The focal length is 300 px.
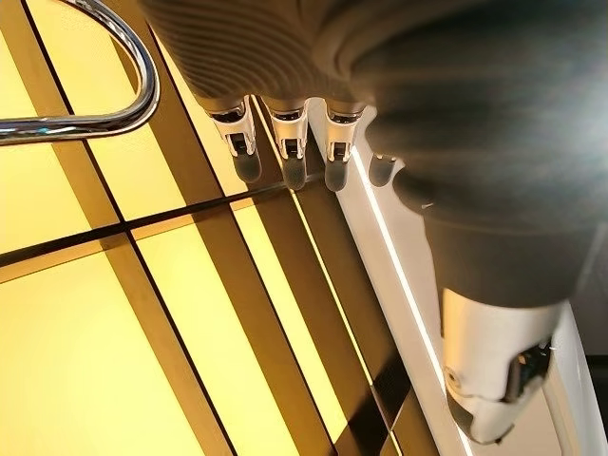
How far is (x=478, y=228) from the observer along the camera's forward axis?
0.059 m

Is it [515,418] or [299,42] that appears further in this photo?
[515,418]

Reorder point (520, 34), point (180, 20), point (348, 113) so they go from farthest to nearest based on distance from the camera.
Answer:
1. point (348, 113)
2. point (180, 20)
3. point (520, 34)

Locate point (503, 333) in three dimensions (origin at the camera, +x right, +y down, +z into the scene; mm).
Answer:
(45, 21, 70)

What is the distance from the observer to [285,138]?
0.160 metres

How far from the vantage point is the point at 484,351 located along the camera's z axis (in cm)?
7.5

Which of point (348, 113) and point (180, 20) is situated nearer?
point (180, 20)

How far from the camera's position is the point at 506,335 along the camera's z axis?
70mm

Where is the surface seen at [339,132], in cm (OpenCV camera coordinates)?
(1.5, -5.8, 15.3)

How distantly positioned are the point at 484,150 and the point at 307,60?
0.143 ft

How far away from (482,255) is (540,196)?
0.050 ft

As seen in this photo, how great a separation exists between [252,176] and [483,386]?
14.9cm

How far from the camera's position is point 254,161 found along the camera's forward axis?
16.9cm

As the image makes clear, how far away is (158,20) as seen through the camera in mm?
68

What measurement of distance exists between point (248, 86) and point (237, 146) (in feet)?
0.228

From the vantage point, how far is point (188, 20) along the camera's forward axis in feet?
0.217

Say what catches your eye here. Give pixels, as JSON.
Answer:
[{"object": "chrome tap", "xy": [86, 118]}]

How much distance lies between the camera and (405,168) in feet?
0.211
